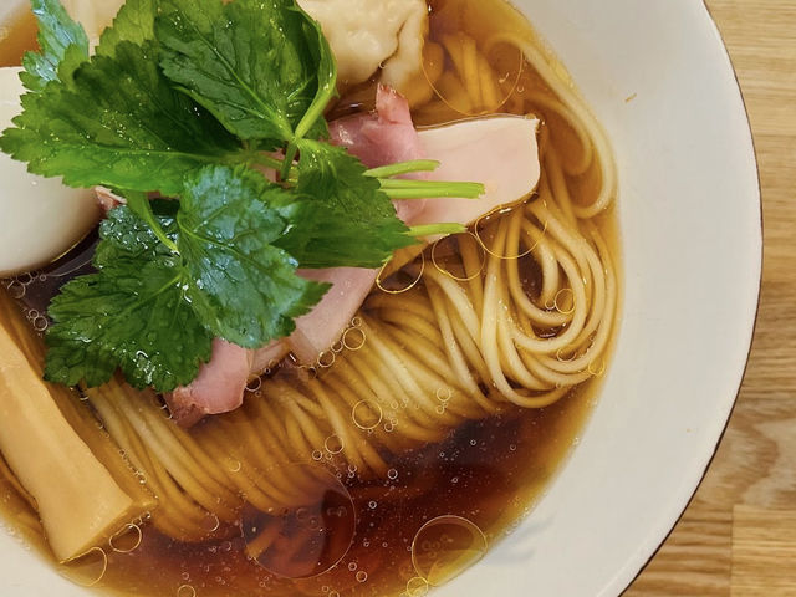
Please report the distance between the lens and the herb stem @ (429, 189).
Close to 9.5 inches.
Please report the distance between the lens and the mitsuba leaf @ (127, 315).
Close to 9.3 inches.
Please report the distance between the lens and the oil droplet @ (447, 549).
Close to 10.2 inches.
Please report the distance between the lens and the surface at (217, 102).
Close to 8.6 inches.
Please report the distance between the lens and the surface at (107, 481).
Close to 9.8 inches.
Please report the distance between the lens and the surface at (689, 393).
Close to 9.3 inches.
